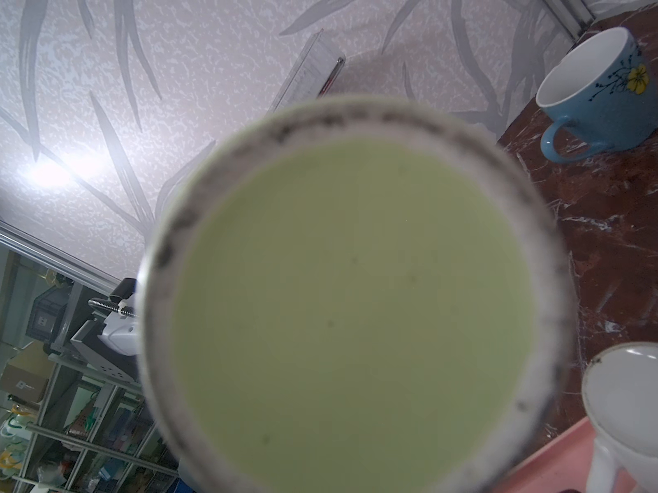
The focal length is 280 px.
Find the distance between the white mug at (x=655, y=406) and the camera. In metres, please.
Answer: 0.130 metres
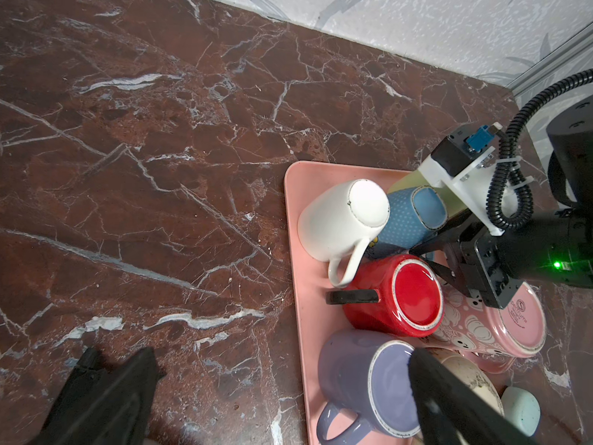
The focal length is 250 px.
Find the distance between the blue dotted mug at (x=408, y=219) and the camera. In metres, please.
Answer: 0.291 metres
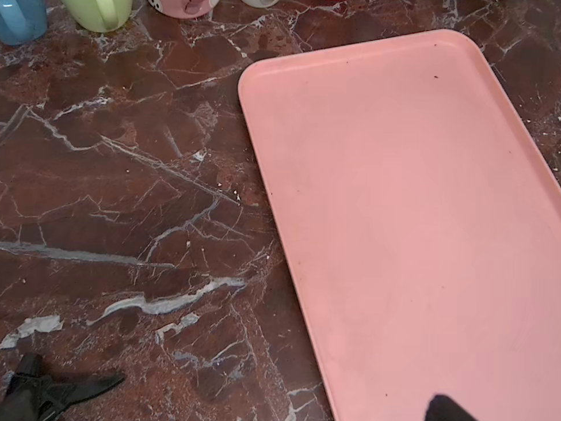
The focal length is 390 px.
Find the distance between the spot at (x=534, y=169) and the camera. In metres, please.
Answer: 0.409 metres
